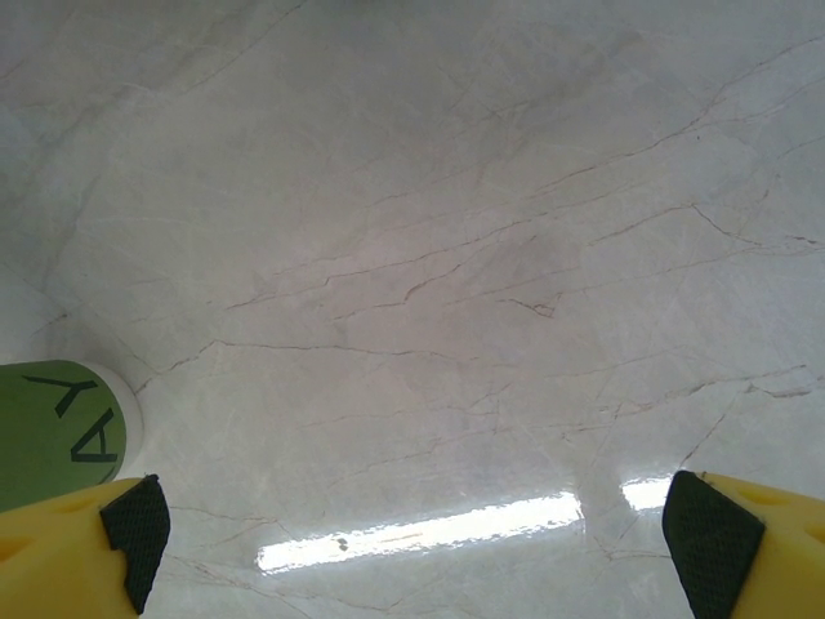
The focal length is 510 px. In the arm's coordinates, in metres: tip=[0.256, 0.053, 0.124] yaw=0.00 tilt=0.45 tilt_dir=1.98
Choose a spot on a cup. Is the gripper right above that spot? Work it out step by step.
Cup: at (70, 413)
Spot straight below the gripper: (466, 383)
Offset right in the image ≈ -0.152 m
Offset up in the image ≈ -0.008 m
Image right, in the arm's axes = (cos(yaw), sin(yaw)) = (cos(0.00), sin(0.00)) = (1.000, 0.000)
Image up, in the arm's axes = (-sin(yaw), cos(yaw)) = (0.000, 1.000)
Move = offset right × image right + offset up × image up = -0.152 × (1.000, 0.000) + (-0.008) × (0.000, 1.000) = (-0.152, -0.008) m
New position = tip + move = (0.256, 0.053) + (-0.152, -0.008) = (0.104, 0.045) m
Distance to move = √((-0.152)² + (-0.008)²) = 0.152 m
Lined up (within 0.02 m)? 0.152 ≥ 0.02, so no
